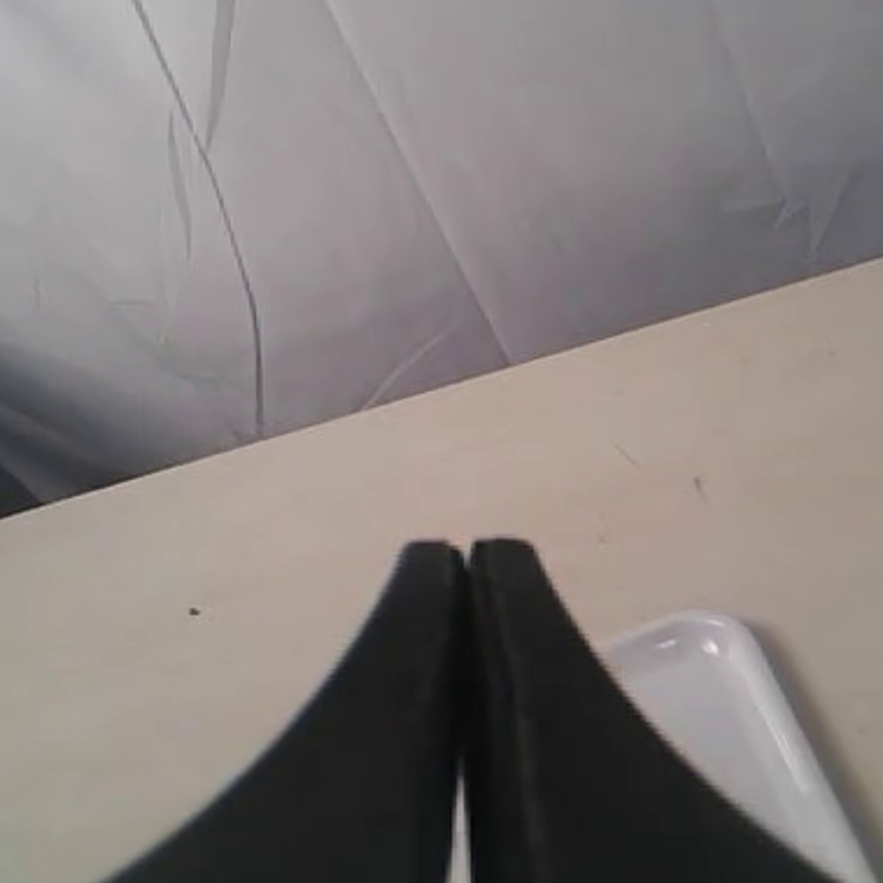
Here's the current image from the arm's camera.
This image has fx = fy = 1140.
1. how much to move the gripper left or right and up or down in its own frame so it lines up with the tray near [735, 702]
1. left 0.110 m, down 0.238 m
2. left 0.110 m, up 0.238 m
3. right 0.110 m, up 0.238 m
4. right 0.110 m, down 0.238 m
4
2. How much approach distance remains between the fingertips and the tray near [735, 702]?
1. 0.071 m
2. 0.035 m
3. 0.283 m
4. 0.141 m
3
